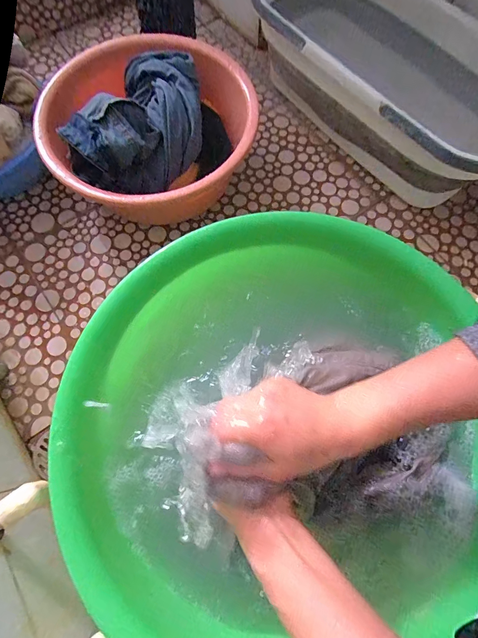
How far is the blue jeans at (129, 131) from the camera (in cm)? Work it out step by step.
Edges: (57, 130), (202, 129)
True size ~ 22.5 cm
Size in the image = sqrt((202 - 57)**2 + (130 - 129)**2) = 145 px
Focal length ~ 330 px
Depth = focal length * true size / size in the image = 330 * 22.5 / 145 = 51.2 cm
